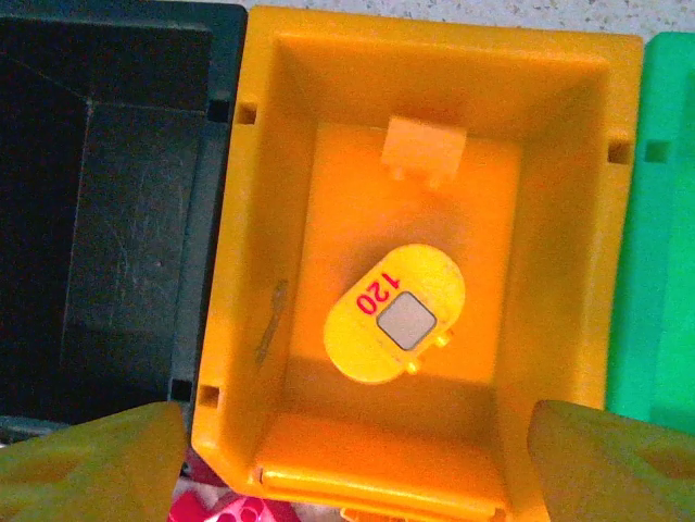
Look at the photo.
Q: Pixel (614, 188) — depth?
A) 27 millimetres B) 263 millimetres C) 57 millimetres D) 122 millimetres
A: D)
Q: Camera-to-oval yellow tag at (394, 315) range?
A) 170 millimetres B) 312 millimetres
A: A)
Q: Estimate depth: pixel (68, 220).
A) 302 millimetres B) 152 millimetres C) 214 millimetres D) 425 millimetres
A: C)
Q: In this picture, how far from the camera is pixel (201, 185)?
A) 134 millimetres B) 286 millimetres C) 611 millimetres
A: A)
